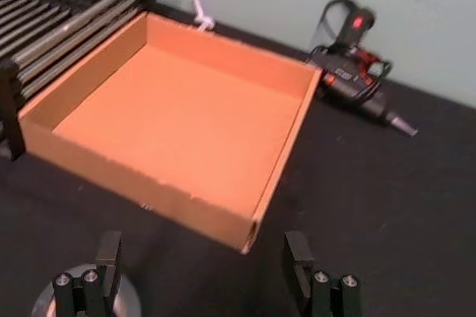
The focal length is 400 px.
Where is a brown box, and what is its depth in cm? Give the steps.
Position in the image: (177, 117)
Endpoints: (66, 72), (284, 162)
Apparent size = sqrt((284 - 66)^2 + (162 - 72)^2) = 236 px
Actual size ≈ 20.2 cm
Depth = focal length * actual size / apparent size = 400 * 20.2 / 236 = 34.2 cm
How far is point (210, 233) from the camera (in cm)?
28.5
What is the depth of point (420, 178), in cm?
34.6
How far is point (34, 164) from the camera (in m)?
0.325
